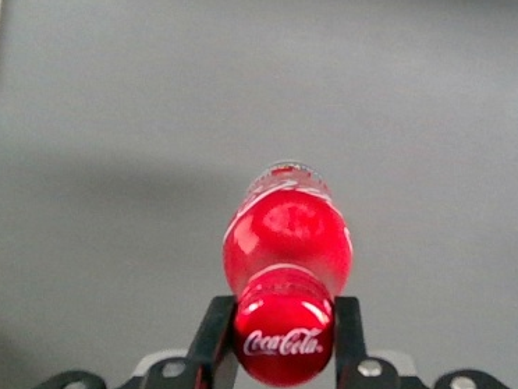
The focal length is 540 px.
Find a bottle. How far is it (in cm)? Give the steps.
Pixel: (287, 243)
Endpoints: (226, 273), (348, 273)
Apparent span = 348 - 226 = 122 px
True span ≈ 4.3 cm
Distance from the camera = focal length · true span / apparent span = 540 · 4.3 / 122 = 19.0 cm
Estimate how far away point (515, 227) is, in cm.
68.0
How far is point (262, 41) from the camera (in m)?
0.630
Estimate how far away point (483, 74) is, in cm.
64.6
